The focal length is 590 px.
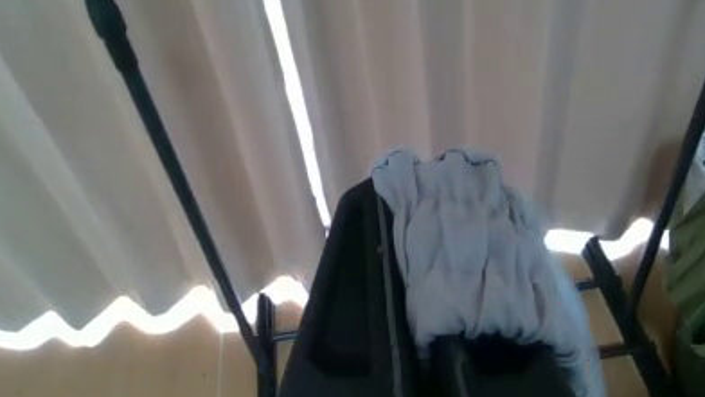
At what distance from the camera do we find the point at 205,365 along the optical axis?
1271mm

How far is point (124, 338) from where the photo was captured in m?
1.340

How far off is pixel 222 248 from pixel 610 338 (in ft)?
2.631

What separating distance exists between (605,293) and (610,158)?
11.80 inches

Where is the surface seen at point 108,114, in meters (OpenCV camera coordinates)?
(-0.396, -0.137, 0.963)

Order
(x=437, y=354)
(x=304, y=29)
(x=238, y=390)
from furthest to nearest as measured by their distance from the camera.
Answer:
(x=238, y=390) → (x=304, y=29) → (x=437, y=354)

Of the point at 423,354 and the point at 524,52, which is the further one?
the point at 524,52

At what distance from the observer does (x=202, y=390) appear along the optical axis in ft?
4.031

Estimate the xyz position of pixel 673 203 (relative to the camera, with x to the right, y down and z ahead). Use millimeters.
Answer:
(519, 9, 955)

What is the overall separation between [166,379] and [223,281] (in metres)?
0.429

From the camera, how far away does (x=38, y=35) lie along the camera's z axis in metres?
0.838

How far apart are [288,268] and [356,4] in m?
0.636

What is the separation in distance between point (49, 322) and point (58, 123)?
61.0 cm

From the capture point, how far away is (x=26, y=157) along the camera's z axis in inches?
40.00

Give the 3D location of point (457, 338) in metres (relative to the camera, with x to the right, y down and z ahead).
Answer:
(0.014, 0.019, 0.079)

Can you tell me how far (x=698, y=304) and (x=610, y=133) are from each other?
0.384 metres

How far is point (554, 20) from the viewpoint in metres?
0.901

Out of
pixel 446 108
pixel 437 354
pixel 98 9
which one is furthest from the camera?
pixel 446 108

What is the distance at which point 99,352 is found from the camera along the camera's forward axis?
1323 mm

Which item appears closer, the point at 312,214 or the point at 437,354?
the point at 437,354

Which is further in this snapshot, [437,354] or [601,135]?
[601,135]

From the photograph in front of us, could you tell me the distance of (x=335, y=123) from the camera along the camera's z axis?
1.007 metres

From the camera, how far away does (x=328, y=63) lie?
3.034 feet
